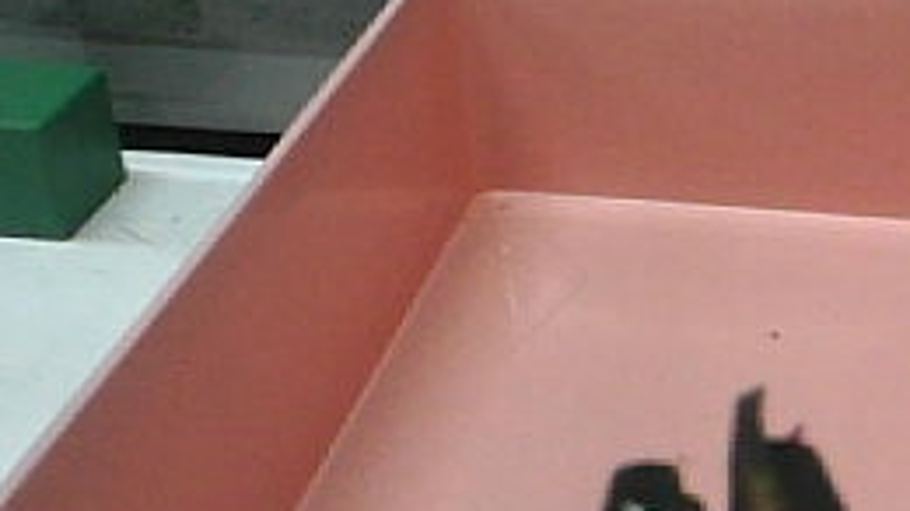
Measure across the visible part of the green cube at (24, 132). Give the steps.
Actual size ≈ 6.7 cm
Edge pixels: (24, 61), (24, 236)
Size in pixels = 236 − 61 = 175 px
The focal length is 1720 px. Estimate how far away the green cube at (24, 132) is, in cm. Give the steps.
Depth = focal length × actual size / size in pixels = 1720 × 6.7 / 175 = 65.9 cm
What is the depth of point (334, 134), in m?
0.524
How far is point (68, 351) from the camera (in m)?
0.584
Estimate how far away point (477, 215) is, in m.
0.645
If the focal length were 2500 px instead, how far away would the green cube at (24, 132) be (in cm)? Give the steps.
Depth = focal length × actual size / size in pixels = 2500 × 6.7 / 175 = 95.7 cm
